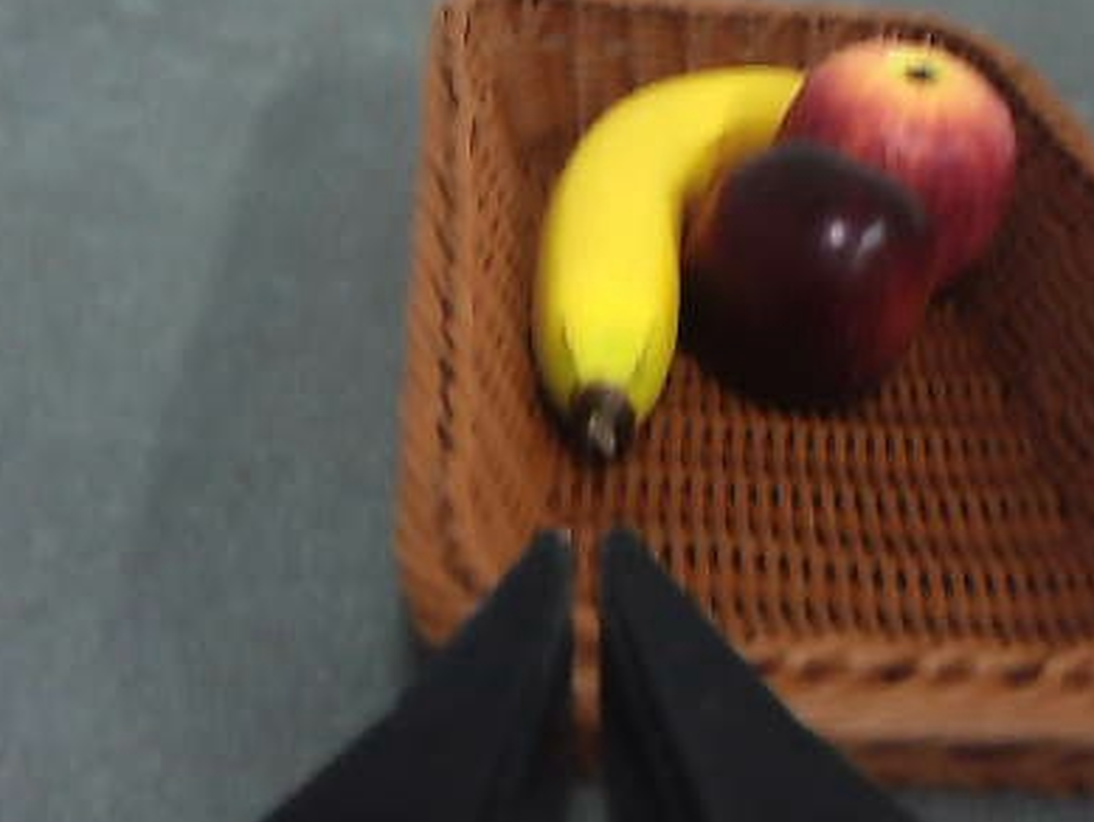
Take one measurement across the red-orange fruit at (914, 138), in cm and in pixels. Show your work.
Actual span: about 6.7 cm
Edges: (829, 56), (999, 220)
Apparent span = sqrt((999 - 829)^2 + (220 - 56)^2) = 236 px
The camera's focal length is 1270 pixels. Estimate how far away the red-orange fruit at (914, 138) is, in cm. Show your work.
Depth = focal length * actual span / apparent span = 1270 * 6.7 / 236 = 36.1 cm
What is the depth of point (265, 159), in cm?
42.7
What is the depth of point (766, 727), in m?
0.085
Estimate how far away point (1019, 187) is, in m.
0.381
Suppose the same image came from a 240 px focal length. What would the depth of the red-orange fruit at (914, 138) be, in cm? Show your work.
Depth = focal length * actual span / apparent span = 240 * 6.7 / 236 = 6.8 cm
